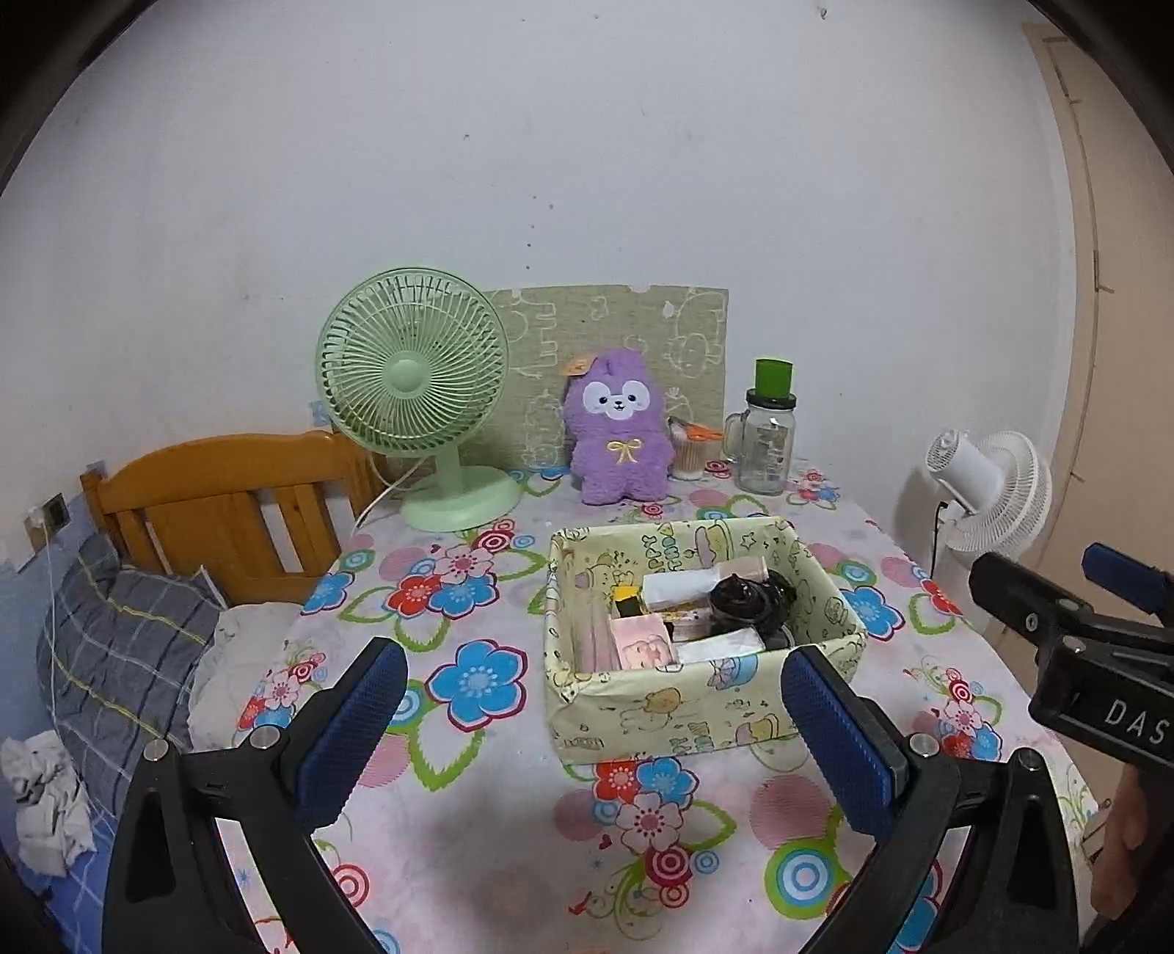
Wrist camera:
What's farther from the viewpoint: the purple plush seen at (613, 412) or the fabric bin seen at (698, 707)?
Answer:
The purple plush
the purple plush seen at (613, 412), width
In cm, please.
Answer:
~12.9 centimetres
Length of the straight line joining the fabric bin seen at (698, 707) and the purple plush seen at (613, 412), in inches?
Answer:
~17.0 inches
